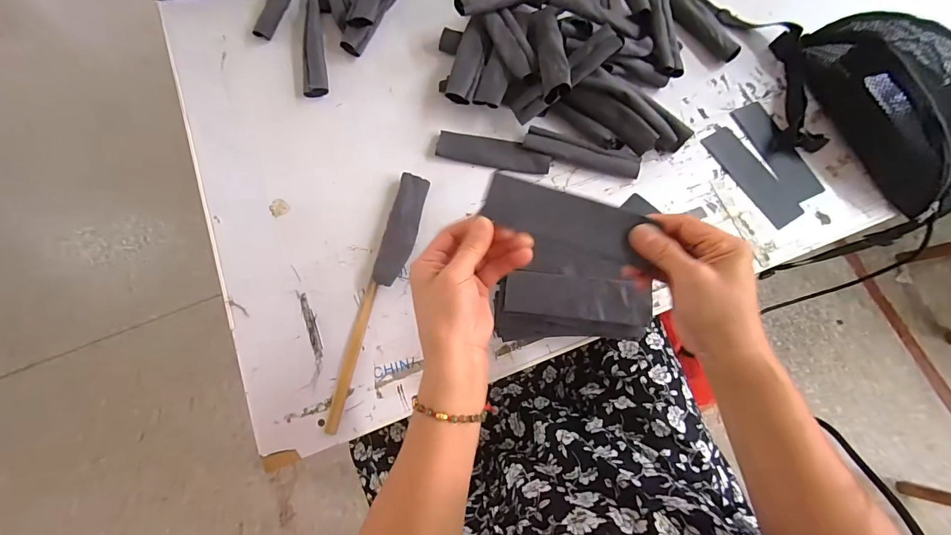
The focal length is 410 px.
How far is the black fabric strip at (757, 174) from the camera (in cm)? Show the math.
Endpoints: (712, 134), (792, 221)
True size ≈ 15.3 cm
Apparent size = √((792 − 712)² + (221 − 134)²) = 118 px
Depth = focal length × true size / apparent size = 410 × 15.3 / 118 = 53.2 cm
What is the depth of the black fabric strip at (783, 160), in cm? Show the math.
Endpoints: (742, 107), (810, 197)
True size ≈ 14.9 cm
Apparent size = √((810 − 742)² + (197 − 107)²) = 113 px
Depth = focal length × true size / apparent size = 410 × 14.9 / 113 = 54.1 cm
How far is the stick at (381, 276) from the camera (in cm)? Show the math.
Endpoints: (418, 176), (335, 433)
True size ≈ 31.9 cm
Apparent size = √((418 − 335)² + (433 − 176)²) = 270 px
Depth = focal length × true size / apparent size = 410 × 31.9 / 270 = 48.4 cm
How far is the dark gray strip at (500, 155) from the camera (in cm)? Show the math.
Endpoints: (436, 143), (550, 163)
True size ≈ 15.0 cm
Apparent size = √((550 − 436)² + (163 − 143)²) = 116 px
Depth = focal length × true size / apparent size = 410 × 15.0 / 116 = 53.0 cm
